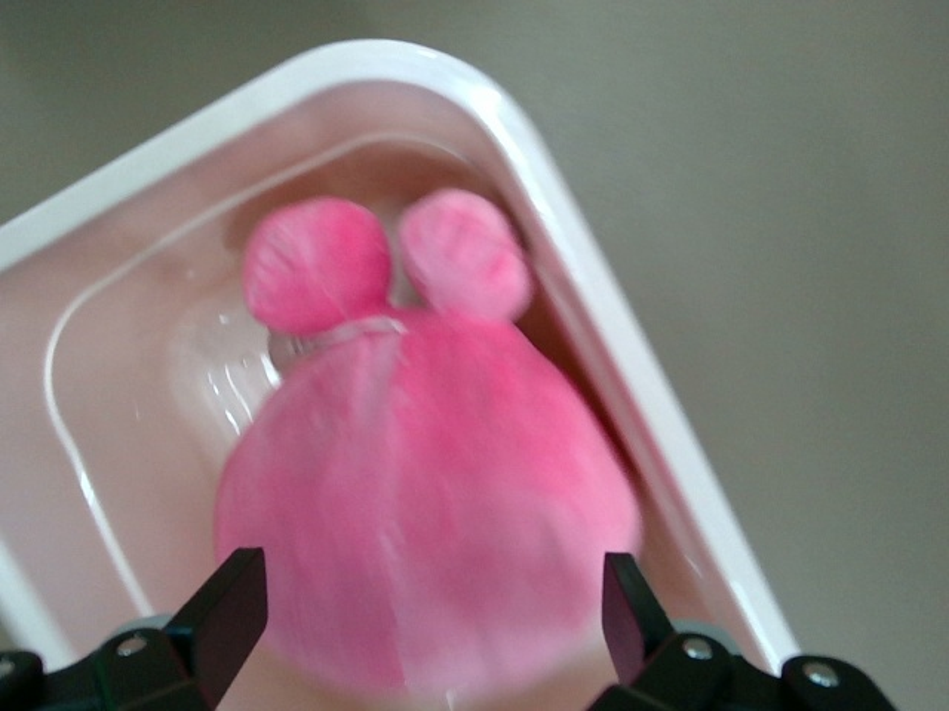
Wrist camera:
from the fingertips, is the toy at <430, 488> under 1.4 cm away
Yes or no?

No.

